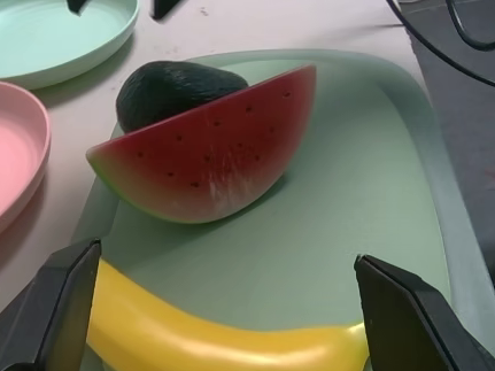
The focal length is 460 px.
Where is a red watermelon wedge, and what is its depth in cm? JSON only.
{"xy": [196, 167], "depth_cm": 22.7}
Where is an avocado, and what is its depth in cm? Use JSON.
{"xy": [161, 90], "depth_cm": 24.3}
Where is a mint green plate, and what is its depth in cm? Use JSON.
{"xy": [18, 35], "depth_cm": 45.3}
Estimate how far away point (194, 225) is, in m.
0.265
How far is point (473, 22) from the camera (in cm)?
182.7
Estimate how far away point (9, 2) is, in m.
0.486
